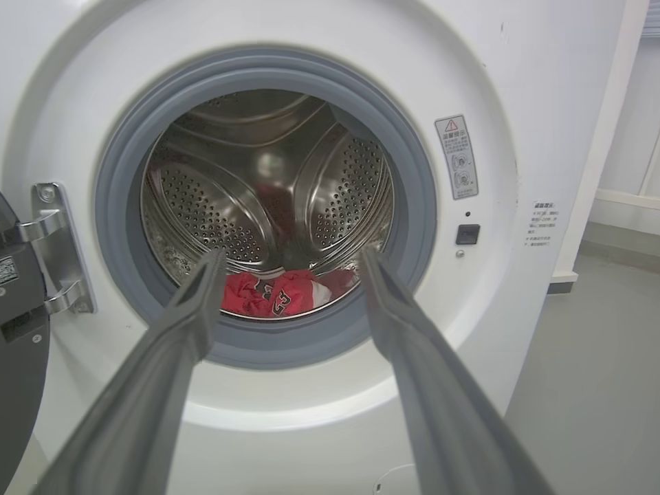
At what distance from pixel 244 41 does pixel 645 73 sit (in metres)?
1.774

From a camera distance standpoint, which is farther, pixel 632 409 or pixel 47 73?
pixel 632 409

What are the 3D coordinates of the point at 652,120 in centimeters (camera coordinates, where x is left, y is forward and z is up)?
(-128.8, 139.7, 50.7)

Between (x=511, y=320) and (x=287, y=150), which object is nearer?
(x=511, y=320)

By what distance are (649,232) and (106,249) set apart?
6.649 feet

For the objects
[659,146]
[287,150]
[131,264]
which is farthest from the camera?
[659,146]

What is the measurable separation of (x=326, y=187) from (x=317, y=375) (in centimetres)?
42.3

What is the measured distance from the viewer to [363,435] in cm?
46.0

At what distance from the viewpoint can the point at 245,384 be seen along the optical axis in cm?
42.3

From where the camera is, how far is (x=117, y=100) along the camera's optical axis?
0.272 m

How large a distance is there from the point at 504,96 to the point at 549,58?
1.86 inches

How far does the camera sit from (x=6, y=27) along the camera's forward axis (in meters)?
0.223

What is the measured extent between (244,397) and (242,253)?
40.1 cm

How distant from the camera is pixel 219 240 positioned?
75.6cm

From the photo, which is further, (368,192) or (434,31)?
(368,192)

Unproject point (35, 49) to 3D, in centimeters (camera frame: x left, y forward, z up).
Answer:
(22.9, 23.3, 15.5)

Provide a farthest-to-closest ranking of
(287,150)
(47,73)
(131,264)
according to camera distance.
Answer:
(287,150) > (131,264) > (47,73)

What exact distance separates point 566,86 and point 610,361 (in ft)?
2.880

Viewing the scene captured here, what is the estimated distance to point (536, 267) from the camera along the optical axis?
38.2cm

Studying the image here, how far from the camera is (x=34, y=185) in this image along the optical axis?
0.286 meters

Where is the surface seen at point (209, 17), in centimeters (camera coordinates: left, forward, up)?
(9.6, 25.7, 18.5)

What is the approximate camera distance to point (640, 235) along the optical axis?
148.4cm

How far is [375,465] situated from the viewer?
1.618 ft
